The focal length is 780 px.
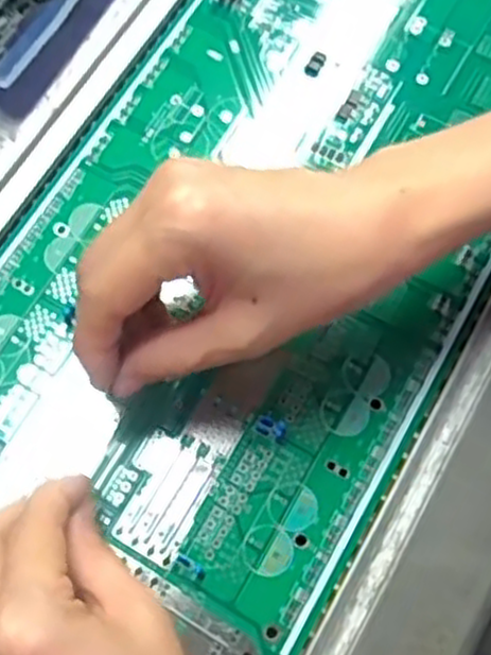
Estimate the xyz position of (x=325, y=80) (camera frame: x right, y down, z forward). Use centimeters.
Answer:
(3.6, -11.5, 37.2)

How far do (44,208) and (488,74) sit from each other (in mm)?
214

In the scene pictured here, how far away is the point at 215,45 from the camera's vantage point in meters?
0.38

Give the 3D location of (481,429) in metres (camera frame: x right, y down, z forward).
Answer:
(0.088, 0.039, 0.304)

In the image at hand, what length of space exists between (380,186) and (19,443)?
0.17 metres

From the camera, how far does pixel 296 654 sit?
28.4 centimetres

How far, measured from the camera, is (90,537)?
265 millimetres

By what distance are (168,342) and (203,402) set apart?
5.6 cm

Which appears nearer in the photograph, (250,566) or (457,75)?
(250,566)

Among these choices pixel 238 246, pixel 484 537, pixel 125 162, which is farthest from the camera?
pixel 125 162

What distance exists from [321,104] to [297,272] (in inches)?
5.94

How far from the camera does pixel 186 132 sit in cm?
35.6

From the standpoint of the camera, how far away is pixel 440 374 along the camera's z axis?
1.061ft

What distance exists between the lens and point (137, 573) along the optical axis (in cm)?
28.8

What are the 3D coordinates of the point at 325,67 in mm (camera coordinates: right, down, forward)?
(37, -122, 374)

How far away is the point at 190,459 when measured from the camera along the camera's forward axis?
305 millimetres

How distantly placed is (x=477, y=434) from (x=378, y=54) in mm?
187

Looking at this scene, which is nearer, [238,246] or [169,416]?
[238,246]

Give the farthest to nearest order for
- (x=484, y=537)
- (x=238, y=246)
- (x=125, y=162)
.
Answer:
(x=125, y=162) > (x=484, y=537) > (x=238, y=246)

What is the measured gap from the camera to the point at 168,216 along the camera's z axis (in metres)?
0.23

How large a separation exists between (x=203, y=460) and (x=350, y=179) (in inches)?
4.74

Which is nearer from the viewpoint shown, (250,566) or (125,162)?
(250,566)

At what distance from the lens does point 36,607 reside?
216mm
